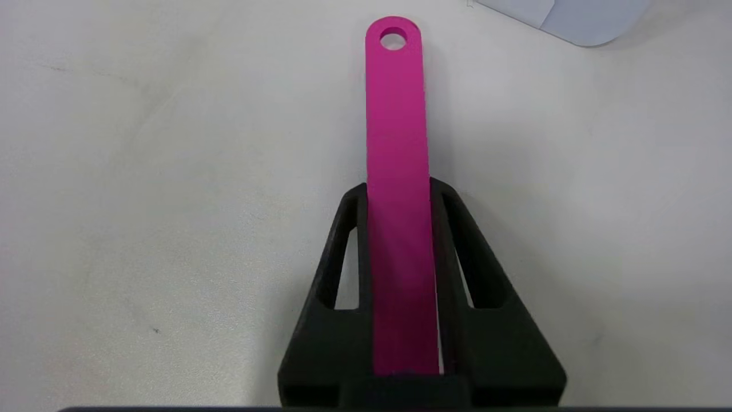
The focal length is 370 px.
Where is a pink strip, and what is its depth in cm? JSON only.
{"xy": [396, 115], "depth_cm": 12.4}
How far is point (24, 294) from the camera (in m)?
0.120
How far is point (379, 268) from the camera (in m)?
0.112
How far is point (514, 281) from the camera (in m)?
0.124
